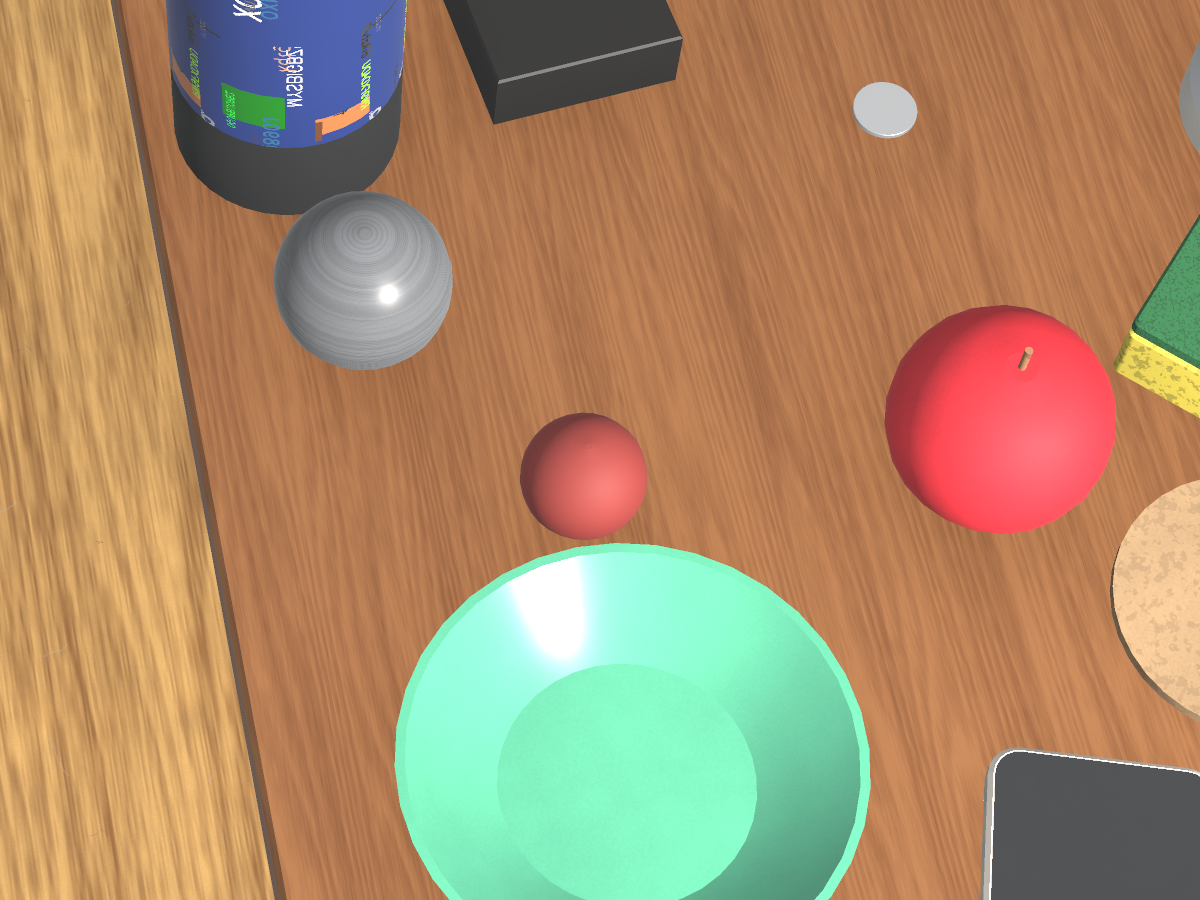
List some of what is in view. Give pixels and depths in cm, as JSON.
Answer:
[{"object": "plate", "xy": [631, 737], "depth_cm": 91.9}]

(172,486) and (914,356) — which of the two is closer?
(914,356)

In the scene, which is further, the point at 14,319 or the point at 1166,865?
the point at 14,319

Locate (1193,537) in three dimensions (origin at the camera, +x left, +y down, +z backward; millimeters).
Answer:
(-190, 28, -969)

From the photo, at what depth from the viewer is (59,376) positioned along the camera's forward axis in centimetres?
179.6

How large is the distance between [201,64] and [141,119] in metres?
0.08

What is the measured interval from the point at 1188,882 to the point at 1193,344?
17.6 centimetres

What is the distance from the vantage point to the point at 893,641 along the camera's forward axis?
0.95m

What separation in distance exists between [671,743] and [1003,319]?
16.6cm

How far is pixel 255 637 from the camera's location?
92.8cm

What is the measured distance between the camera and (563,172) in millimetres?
1018

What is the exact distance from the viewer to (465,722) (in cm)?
90.8

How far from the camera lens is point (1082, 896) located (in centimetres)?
90.3

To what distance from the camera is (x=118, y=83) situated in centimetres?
189.8

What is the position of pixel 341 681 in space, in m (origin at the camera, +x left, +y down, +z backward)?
(0.079, 0.071, -0.923)

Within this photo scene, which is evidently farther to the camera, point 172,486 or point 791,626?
point 172,486

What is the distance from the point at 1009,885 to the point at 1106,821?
0.124 feet

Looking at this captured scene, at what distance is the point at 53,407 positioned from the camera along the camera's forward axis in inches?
70.32
